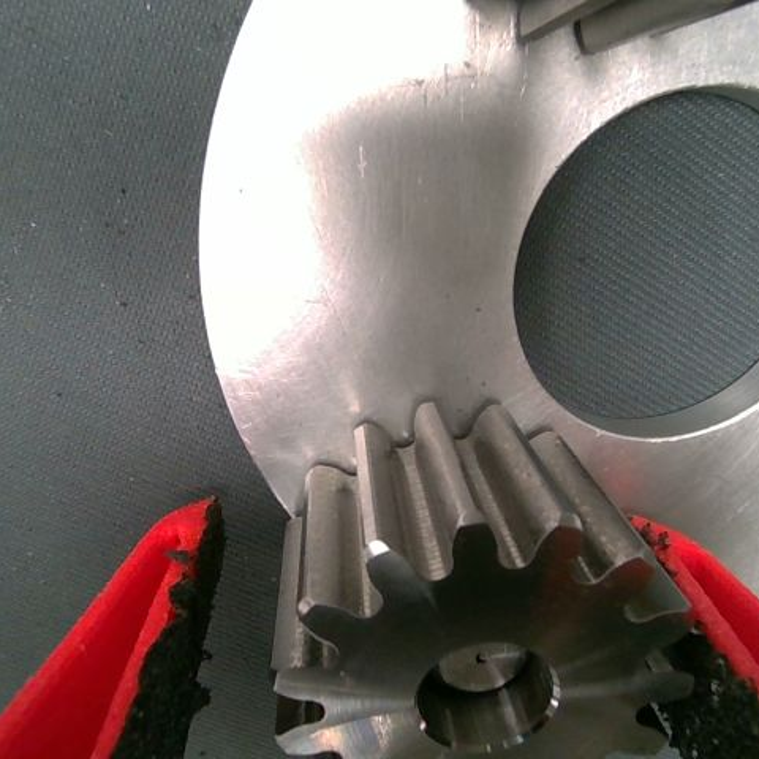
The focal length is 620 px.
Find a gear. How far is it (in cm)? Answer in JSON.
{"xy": [473, 607], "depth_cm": 6.8}
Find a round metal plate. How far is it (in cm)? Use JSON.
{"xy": [389, 141], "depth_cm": 8.0}
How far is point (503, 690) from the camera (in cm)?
7.9
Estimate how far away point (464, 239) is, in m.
0.085
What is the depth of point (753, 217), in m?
0.093
